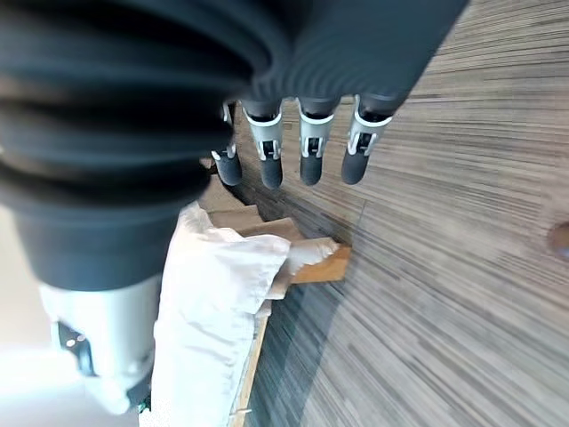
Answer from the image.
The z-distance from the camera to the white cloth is 0.698 m.
